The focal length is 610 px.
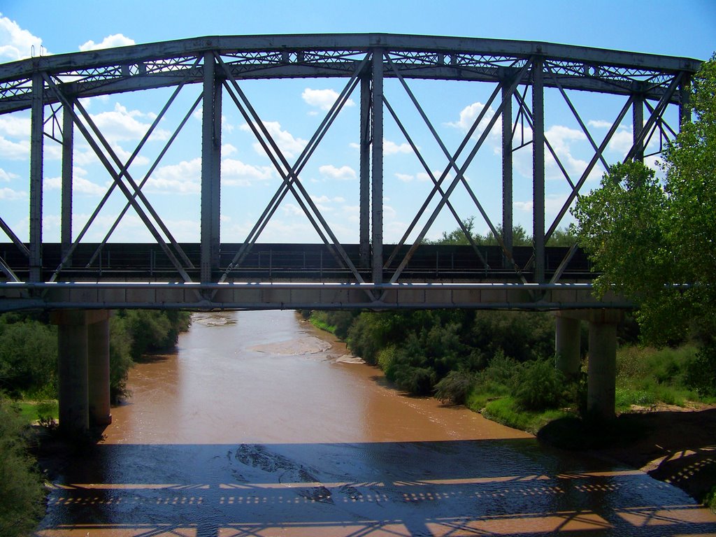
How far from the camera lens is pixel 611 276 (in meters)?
13.4

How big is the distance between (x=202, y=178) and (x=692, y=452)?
15.3 m

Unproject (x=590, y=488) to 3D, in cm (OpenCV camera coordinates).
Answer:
(596, 564, 1572)

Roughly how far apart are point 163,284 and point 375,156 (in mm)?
6348

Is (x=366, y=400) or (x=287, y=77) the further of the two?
(x=366, y=400)

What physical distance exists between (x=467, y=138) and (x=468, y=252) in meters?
4.13

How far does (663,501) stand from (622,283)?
562cm

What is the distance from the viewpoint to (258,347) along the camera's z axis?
142ft

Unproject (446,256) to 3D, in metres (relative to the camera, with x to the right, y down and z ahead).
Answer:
(2.88, -0.40, 19.95)

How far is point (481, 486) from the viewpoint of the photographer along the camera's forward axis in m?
16.0

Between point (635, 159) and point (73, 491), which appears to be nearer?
point (73, 491)

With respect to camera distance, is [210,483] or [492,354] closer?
[210,483]

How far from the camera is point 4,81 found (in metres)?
17.0

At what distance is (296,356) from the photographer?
131 feet

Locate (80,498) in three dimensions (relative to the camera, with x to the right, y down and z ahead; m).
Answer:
(-6.89, 5.71, 15.23)

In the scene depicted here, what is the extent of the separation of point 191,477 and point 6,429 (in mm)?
4949

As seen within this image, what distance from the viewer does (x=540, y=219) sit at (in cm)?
1730

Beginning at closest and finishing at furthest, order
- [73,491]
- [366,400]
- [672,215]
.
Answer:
[672,215] → [73,491] → [366,400]

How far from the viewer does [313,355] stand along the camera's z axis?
40.7 metres

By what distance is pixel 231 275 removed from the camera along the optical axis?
17047 millimetres

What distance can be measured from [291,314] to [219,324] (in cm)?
1518

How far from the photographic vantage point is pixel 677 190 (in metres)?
12.7

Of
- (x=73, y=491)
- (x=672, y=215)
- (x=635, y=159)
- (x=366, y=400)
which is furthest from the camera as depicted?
(x=366, y=400)
